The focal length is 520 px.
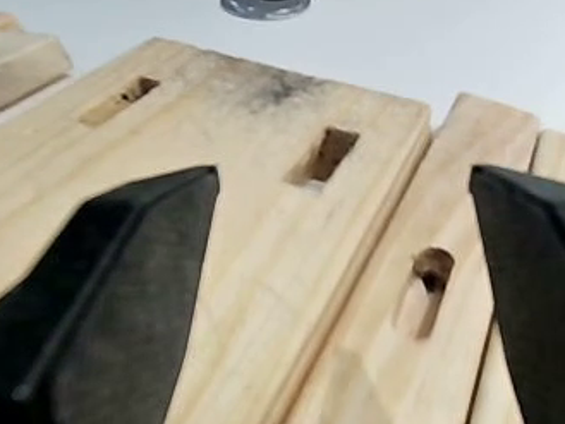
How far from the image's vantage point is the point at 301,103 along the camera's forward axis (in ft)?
0.640

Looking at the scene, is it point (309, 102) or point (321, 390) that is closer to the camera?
point (321, 390)

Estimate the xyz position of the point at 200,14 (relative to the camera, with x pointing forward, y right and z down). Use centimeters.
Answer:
(31.6, -5.1, -12.2)

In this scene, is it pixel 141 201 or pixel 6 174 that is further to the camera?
pixel 6 174

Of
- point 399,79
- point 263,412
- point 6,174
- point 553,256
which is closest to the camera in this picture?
point 553,256

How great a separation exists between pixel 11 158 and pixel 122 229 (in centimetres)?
12.2

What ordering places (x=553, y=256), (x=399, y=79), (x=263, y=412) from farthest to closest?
(x=399, y=79)
(x=263, y=412)
(x=553, y=256)

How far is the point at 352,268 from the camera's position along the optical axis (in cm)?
14.0

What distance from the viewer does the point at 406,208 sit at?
0.523 ft

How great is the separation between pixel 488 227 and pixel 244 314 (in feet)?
0.201

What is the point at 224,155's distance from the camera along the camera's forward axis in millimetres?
173

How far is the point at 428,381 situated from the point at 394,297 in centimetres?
2.4

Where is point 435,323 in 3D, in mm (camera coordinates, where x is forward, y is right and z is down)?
(131, 38, 28)

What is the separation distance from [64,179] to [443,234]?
0.380 ft

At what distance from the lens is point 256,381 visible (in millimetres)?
115

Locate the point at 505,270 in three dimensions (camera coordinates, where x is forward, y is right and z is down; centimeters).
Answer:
(8.6, 3.8, 1.0)

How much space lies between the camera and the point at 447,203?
16.1 cm

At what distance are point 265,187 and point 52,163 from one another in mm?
68

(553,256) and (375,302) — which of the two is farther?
(375,302)

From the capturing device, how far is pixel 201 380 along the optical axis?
0.116 metres

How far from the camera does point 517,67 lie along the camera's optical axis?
0.267 metres

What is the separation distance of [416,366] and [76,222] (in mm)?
83

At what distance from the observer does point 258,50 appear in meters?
0.281
